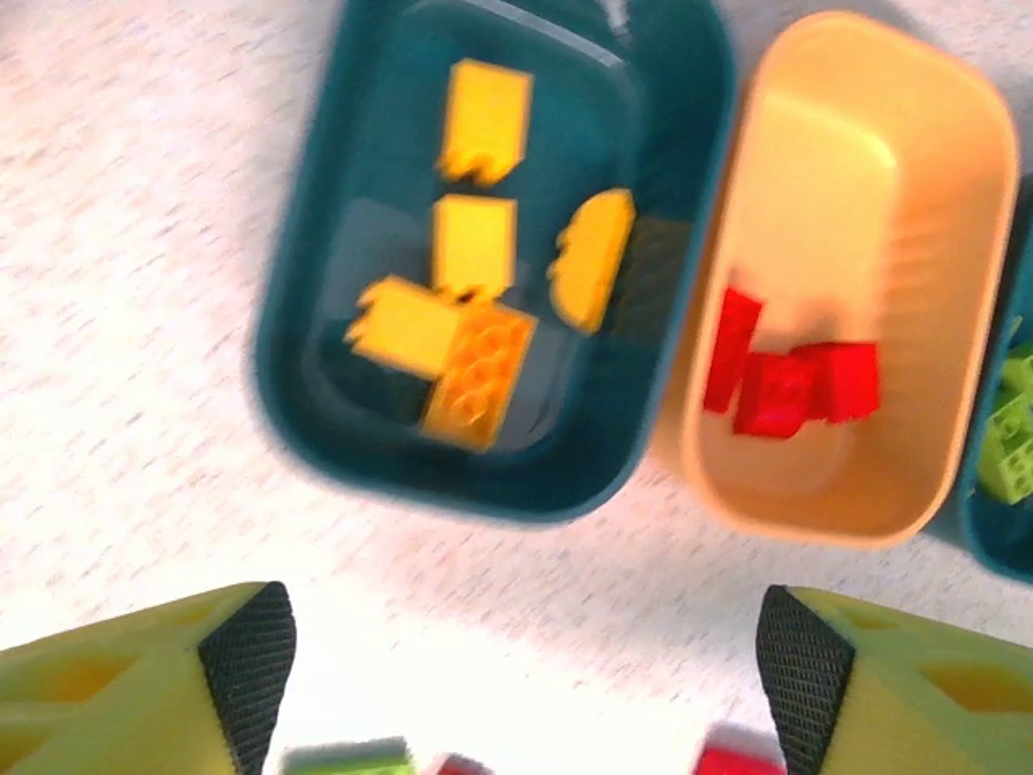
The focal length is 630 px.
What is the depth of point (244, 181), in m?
0.279
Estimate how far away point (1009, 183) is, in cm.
32.1
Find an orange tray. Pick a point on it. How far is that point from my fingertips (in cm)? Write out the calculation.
Where the fingertips would meet: at (524, 617), depth ≈ 9.3 cm
Orange tray: at (904, 146), depth ≈ 35.8 cm
Ahead = object depth - fingertip depth = 35.8 - 9.3 = 26.5 cm
Right of the fingertips ≈ 22.2 cm
Down from the fingertips ≈ -17.3 cm
Total distance = sqrt(ahead^2 + right^2 + down^2) = sqrt(26.5^2 + 22.2^2 + (-17.3)^2) = 38.7 cm
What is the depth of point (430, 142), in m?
0.298
